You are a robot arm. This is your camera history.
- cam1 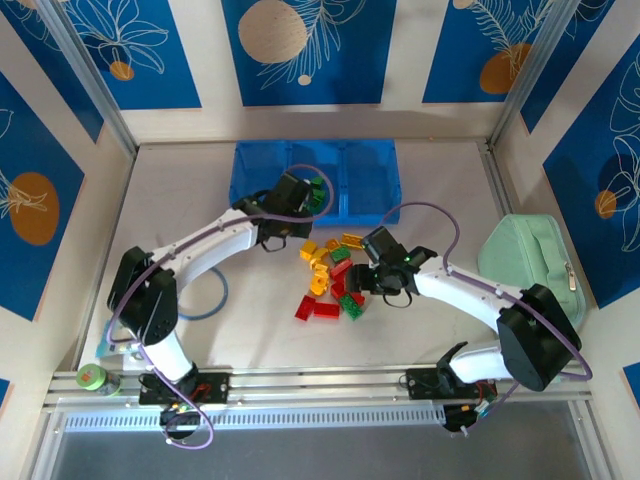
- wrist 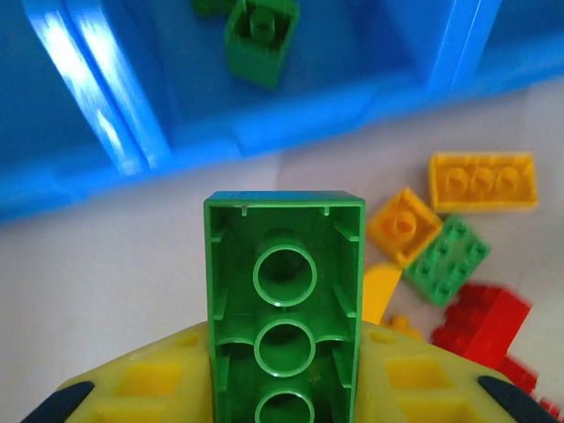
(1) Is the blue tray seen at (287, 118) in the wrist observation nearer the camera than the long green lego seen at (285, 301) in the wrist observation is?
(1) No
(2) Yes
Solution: (1)
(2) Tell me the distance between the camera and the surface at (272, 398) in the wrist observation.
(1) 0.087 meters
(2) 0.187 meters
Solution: (1)
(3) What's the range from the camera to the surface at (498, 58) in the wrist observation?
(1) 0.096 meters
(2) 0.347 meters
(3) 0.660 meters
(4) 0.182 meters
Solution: (4)
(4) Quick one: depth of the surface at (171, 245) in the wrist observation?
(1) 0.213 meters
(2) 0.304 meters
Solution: (1)
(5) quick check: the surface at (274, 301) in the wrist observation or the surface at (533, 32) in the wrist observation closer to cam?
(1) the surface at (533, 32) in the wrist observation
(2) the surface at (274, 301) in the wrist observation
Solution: (2)
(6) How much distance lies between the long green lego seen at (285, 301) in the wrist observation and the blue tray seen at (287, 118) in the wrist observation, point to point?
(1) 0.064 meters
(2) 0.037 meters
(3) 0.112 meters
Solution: (3)
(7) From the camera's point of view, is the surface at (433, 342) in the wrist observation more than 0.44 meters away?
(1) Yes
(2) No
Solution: (2)
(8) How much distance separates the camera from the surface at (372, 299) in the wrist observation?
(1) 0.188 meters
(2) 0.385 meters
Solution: (1)
